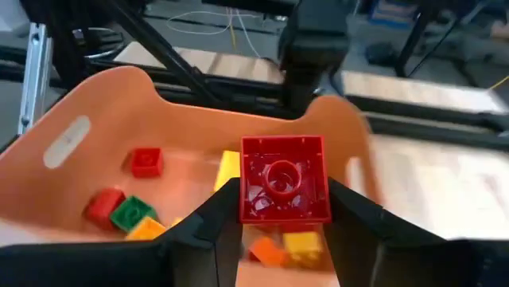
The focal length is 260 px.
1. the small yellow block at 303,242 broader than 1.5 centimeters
yes
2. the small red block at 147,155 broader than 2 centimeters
yes
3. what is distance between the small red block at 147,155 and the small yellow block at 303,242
approximately 20.9 centimeters
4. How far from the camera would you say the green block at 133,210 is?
approximately 26.3 centimeters
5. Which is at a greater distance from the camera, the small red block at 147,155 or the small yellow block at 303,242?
the small red block
